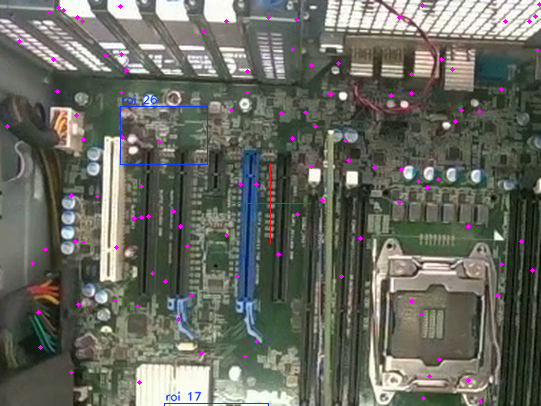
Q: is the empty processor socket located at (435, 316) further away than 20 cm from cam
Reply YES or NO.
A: YES.
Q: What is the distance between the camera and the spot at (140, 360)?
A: Maybe 34.9 cm.
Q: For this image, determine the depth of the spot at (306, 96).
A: The spot at (306, 96) sits about 35.2 cm away.
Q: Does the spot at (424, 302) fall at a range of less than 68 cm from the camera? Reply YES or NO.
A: YES.
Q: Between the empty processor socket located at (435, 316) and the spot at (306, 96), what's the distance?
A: Around 15.8 cm.
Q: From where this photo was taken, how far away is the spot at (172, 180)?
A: That's 35.3 cm.
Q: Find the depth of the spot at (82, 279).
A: Close to 35.0 cm.
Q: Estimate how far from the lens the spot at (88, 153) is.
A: About 34.8 cm.
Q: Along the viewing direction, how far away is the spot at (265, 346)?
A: That's 34.6 cm.
